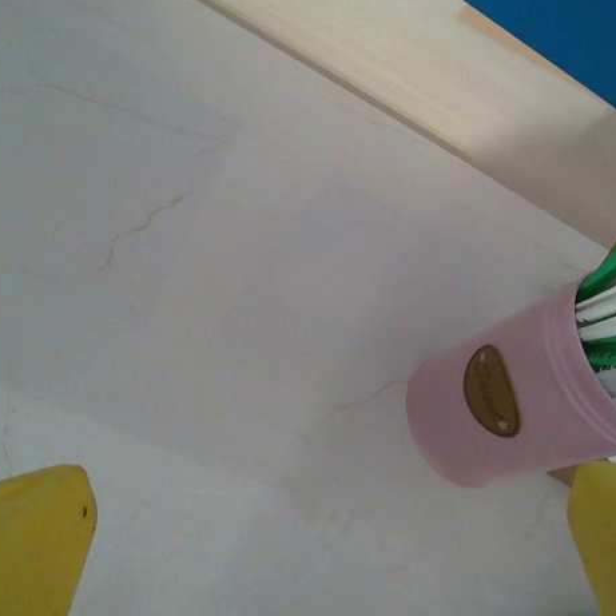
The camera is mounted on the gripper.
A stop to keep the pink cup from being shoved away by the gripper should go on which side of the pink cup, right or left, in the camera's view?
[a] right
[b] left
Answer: a
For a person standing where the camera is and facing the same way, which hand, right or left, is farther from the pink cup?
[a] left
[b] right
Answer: a
